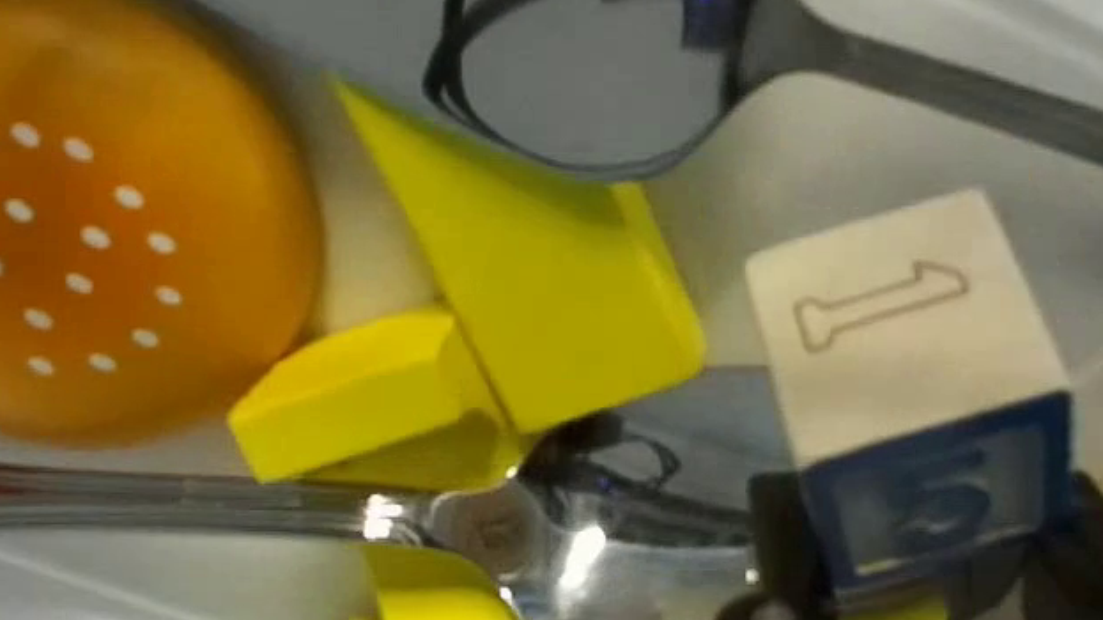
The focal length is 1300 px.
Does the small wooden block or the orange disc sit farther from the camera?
orange disc

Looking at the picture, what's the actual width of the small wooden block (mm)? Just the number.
30

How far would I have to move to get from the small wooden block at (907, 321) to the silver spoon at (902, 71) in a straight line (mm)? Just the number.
56

